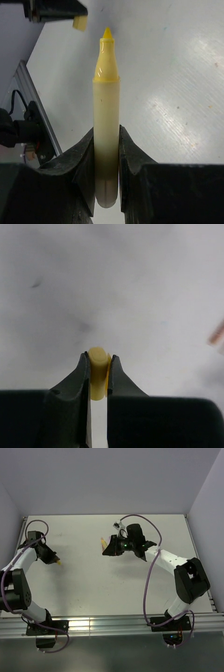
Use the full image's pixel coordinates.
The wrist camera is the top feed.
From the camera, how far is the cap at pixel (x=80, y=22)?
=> About 337mm
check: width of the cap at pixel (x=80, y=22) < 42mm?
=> Yes
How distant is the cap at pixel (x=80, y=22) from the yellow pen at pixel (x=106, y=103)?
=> About 287mm
